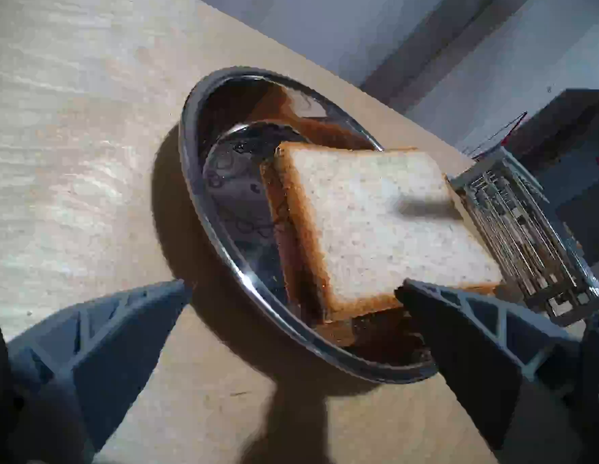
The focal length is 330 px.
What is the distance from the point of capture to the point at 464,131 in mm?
2661

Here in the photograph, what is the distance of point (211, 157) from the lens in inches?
7.14

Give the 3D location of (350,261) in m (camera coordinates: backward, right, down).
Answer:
(-0.182, 0.028, 0.017)

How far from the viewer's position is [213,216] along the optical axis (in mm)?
113

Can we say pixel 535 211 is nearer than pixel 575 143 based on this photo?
Yes

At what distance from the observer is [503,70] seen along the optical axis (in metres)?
2.104

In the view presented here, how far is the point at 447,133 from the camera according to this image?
8.549 feet

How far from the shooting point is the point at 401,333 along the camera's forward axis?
180mm

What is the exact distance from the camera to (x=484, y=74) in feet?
6.846

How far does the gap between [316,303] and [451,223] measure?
4.63 inches

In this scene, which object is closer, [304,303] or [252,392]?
[252,392]

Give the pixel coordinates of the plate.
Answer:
(229, 225)

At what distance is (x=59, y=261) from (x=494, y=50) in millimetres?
2569

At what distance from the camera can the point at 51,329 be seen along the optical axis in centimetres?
6.9

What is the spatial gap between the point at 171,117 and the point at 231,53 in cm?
12.4

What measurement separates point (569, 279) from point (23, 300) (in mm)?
481

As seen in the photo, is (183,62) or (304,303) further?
(183,62)

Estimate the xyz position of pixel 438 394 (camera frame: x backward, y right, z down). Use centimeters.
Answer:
(-20.2, 8.6, 10.2)
